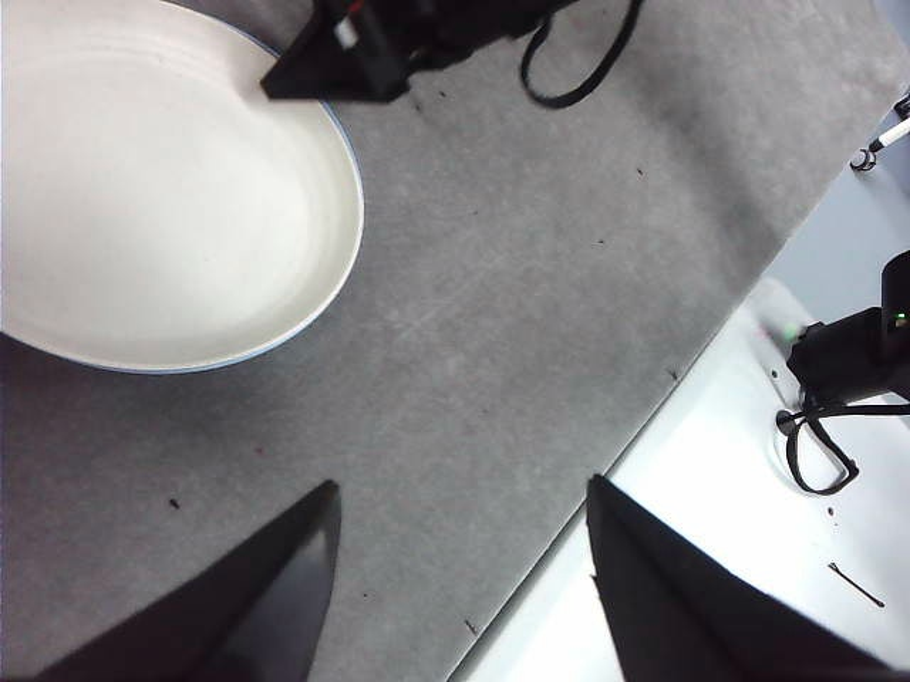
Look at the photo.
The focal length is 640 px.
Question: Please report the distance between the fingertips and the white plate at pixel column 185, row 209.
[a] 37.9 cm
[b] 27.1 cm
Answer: b

